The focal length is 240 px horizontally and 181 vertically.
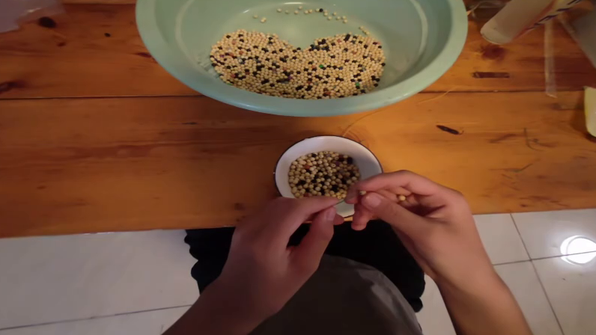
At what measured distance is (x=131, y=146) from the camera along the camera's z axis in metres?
0.30

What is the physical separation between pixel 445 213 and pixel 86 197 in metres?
0.36

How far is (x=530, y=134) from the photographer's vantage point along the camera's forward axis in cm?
31.9

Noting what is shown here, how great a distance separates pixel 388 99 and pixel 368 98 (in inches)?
0.73

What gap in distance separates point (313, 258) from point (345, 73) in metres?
0.30

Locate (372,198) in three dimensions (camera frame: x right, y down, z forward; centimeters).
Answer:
(5.6, 2.9, 18.6)

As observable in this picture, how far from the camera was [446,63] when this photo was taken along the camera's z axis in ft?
0.69

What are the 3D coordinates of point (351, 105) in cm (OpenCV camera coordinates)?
(4.7, -7.4, 20.0)

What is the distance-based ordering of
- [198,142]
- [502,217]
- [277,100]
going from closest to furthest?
[277,100] → [198,142] → [502,217]

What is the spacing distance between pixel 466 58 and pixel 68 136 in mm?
577

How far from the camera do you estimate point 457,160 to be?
30.8 centimetres

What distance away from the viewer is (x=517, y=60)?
0.34m

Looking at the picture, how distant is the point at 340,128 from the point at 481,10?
0.38 meters

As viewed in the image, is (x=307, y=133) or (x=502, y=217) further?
(x=502, y=217)

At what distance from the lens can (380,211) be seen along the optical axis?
7.24 inches

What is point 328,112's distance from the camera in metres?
0.20

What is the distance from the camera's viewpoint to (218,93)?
0.20 metres

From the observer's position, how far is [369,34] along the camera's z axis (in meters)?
0.32

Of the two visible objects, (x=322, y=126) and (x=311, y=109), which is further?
(x=322, y=126)

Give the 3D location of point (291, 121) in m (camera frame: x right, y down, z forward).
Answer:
(-0.009, -0.082, 0.306)

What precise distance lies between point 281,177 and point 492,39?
0.44 meters

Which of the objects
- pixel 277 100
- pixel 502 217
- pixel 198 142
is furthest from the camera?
pixel 502 217

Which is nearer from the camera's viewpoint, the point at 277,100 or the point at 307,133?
the point at 277,100
